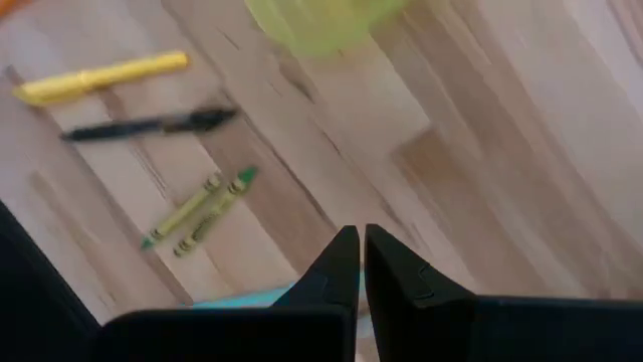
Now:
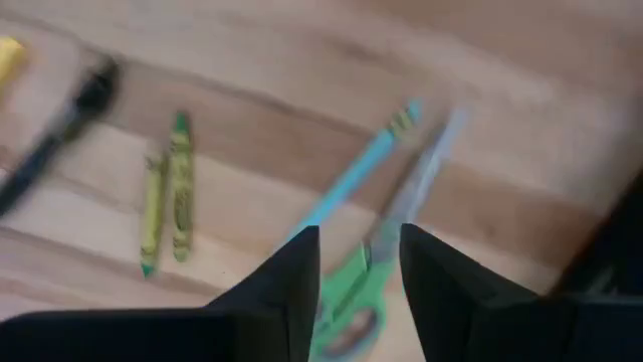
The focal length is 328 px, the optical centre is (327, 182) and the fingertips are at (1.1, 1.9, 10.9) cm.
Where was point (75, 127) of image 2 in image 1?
[179, 128]
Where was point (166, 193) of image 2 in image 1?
[202, 206]
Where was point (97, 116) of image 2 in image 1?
[196, 130]
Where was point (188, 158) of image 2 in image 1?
[234, 197]
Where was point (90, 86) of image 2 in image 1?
[212, 115]
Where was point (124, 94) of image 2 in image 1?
[223, 127]
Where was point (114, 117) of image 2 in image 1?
[204, 136]
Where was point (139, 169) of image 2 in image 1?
[197, 180]
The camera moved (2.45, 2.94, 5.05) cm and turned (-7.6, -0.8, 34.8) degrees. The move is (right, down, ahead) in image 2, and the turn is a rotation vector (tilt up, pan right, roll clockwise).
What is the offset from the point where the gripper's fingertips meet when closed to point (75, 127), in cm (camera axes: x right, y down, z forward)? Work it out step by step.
Match in image 1: (179, 128)
Lens distortion: small
With the camera's turn undone = (179, 128) rotated by (7.6, 0.8, -34.8) degrees = (165, 180)
Shift in x = 165 - 75 = 90 px
Pixels from centre = 165 - 327 = -162 px
Depth = (focal length * move right - pixels from centre * move ahead) / shift = (328 * 2.45 - (-162) * 5.05) / 90 = (803.6 - (-818.1)) / 90 = 1621.7 / 90 = 18.0 cm
Right of the camera: about -14.0 cm
Down from the camera: about -3.1 cm
Offset = (right, down, depth) - fingertips = (-14.0, -3.1, 18.0) - (1.1, 1.9, 10.9) = (-15.1, -5.0, 7.1) cm
If I closed now, would that point be between the fingertips? no
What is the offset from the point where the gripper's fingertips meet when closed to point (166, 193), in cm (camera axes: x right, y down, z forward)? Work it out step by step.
Match in image 1: (202, 206)
Lens distortion: small
With the camera's turn undone = (202, 206) rotated by (7.6, 0.8, -34.8) degrees = (231, 229)
Shift in x = 231 - 166 = 65 px
Pixels from centre = 231 - 327 = -96 px
Depth = (focal length * move right - pixels from centre * move ahead) / shift = (328 * 2.45 - (-96) * 5.05) / 65 = (803.6 - (-484.8)) / 65 = 1288.4 / 65 = 19.8 cm
Right of the camera = (x - centre x) * depth / focal length = (166 - 327) * 19.8 / 328 = -9.7 cm
Down from the camera = (y - centre y) * depth / focal length = (193 - 182) * 19.8 / 328 = 0.7 cm
Offset = (right, down, depth) - fingertips = (-9.7, 0.7, 19.8) - (1.1, 1.9, 10.9) = (-10.8, -1.2, 8.9) cm
If I closed now, would that point be between the fingertips? no
